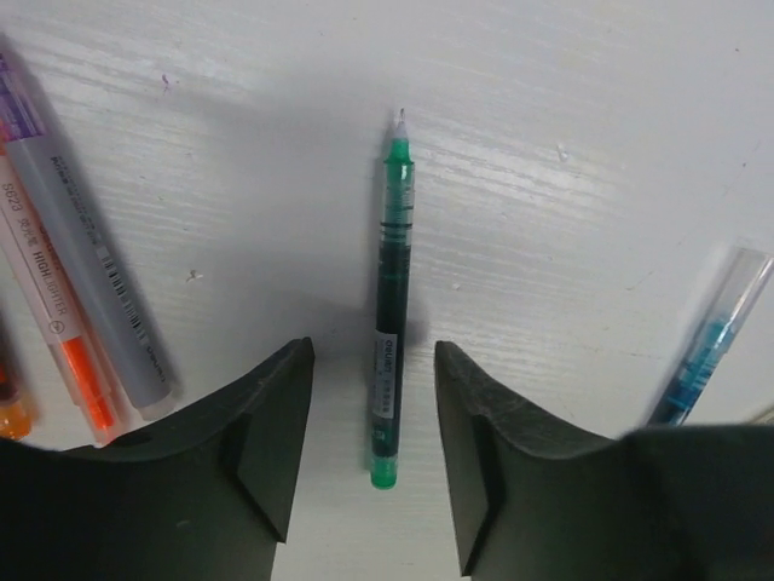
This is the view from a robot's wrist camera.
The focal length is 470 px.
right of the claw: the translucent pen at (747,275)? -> Yes
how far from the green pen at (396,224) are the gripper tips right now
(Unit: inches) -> 1.6 inches
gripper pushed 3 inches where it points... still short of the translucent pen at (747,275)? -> No
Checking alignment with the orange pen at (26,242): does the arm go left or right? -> Left
